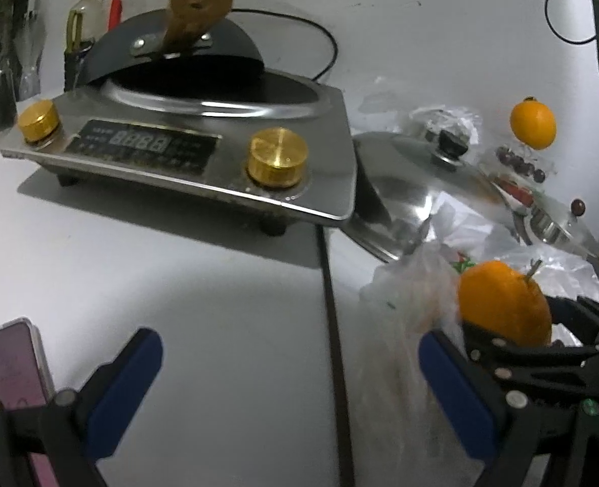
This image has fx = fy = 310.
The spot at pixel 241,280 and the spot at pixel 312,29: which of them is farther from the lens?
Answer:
the spot at pixel 312,29
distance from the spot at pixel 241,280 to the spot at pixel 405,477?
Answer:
173 mm
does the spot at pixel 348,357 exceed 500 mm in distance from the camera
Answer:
no
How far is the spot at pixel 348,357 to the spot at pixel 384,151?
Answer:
238 mm
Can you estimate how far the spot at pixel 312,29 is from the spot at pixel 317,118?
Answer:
334 mm
